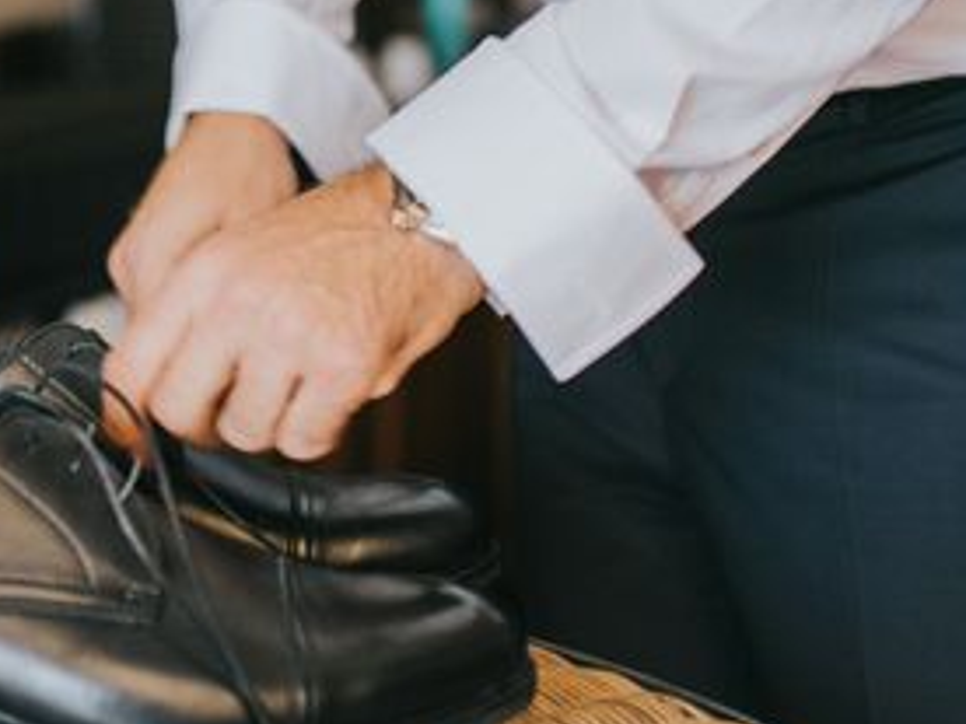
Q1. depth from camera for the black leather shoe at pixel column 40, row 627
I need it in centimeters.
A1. roughly 109.9 cm

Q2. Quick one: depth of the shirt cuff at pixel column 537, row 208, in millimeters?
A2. roughly 1130 mm

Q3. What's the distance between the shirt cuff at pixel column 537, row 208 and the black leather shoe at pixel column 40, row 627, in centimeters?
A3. roughly 22.2 cm

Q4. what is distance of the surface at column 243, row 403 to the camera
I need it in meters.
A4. roughly 1.132 m

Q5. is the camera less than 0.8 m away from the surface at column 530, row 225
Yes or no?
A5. no

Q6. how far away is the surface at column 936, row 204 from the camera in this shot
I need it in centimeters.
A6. roughly 126.0 cm

